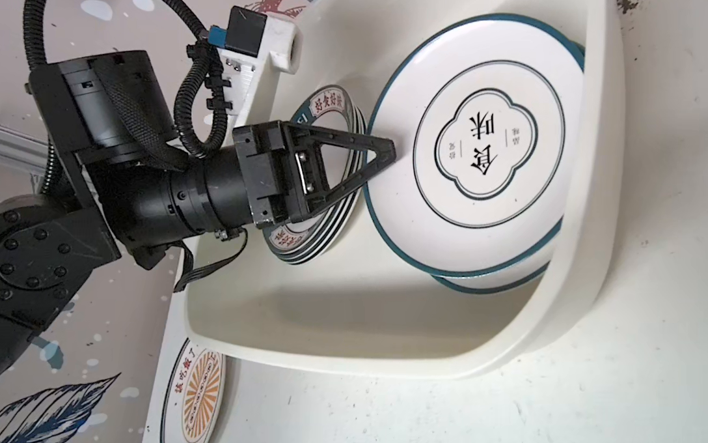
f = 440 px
Query: What's the distance from my viewpoint to point 463,151 in inches?
Result: 12.9 inches.
Query: What's the distance from my viewpoint to point 494,354 in inches?
Result: 7.0 inches.
Query: What's the distance from my viewpoint to point 548,191 in inches?
Result: 10.4 inches.
Query: What's the distance from my viewpoint to point 33,252 in inches?
Result: 12.2 inches.
Query: What's the distance from my viewpoint to point 159,321 in inches?
Result: 36.0 inches.
Query: What's the distance from my viewpoint to point 357,138 in inches?
Result: 13.1 inches.
Query: Point 310,301: less than 30 inches from camera?
Result: Yes.
Query: How far is point 33,252 located from point 548,191 in inches?
Result: 12.5 inches.
